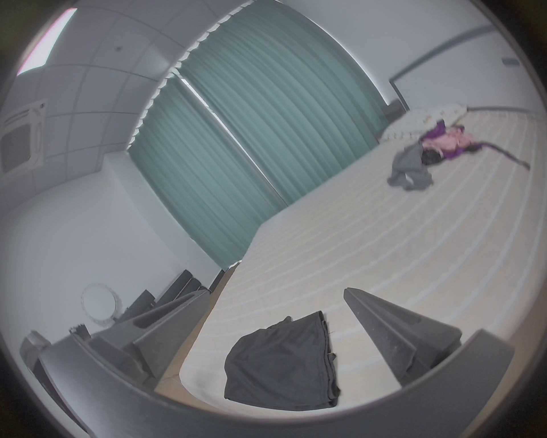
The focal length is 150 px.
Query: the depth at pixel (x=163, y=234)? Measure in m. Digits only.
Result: 1.93
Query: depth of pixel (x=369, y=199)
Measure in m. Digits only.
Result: 0.60
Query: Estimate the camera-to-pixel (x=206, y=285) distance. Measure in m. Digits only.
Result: 2.12
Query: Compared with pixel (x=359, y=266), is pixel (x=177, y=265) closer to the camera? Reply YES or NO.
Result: NO.
